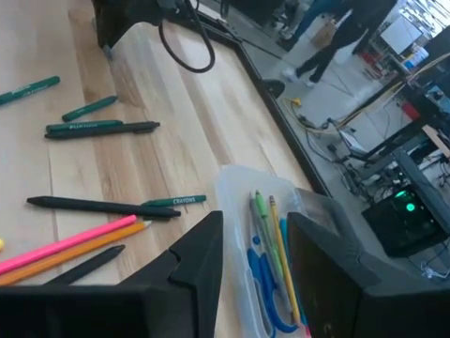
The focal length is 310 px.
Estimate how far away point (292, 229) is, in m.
0.097
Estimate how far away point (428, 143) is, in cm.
294.4
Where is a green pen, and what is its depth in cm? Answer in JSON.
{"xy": [35, 87], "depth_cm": 31.6}
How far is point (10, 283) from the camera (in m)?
0.208
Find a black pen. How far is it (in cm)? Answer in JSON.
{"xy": [52, 202], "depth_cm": 25.4}
